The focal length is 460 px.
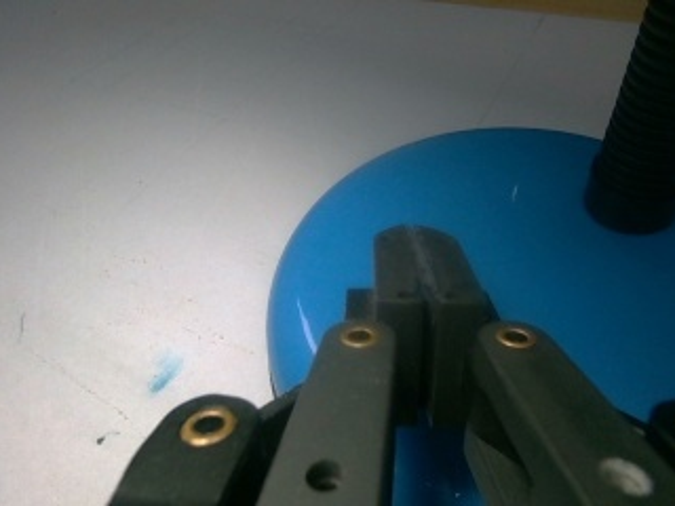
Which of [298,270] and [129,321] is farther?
[129,321]

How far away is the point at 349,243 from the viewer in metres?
0.134

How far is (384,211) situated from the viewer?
13.9 cm

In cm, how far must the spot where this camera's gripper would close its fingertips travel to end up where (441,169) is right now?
5.2

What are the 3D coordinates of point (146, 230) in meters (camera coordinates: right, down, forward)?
(-0.076, -0.009, 0.190)

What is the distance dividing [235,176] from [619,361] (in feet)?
0.532

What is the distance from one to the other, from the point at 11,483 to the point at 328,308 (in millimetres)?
99

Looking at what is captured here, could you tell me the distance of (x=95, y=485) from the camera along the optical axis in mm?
127

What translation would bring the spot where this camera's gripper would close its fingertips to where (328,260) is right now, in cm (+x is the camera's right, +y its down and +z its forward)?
(-2.0, -0.4, 2.0)

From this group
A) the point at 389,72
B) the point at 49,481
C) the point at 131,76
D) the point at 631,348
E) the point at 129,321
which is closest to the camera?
the point at 631,348

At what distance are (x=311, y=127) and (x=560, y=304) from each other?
5.85 inches

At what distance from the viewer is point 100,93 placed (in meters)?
0.274

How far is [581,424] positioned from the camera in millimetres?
50

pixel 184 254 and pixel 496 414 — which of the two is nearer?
pixel 496 414

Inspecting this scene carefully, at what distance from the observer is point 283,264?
0.451 feet

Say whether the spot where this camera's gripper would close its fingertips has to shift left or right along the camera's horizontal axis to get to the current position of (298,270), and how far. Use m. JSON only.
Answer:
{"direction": "left", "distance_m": 0.029}

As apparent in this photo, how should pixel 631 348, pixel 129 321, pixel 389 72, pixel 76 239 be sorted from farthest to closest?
pixel 389 72
pixel 76 239
pixel 129 321
pixel 631 348

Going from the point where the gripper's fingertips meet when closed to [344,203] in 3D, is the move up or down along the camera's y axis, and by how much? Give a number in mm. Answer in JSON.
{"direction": "up", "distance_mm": 22}

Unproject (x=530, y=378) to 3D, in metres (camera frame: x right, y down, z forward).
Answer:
(0.026, 0.017, 0.059)

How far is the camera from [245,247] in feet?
0.574

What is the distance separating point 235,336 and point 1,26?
36.4cm

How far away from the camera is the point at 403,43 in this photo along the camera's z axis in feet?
0.862

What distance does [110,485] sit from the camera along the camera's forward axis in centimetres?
12.6

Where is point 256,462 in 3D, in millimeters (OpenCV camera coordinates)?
(-10, 26, 57)

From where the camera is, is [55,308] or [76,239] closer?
[55,308]

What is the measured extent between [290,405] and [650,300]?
9.1 centimetres
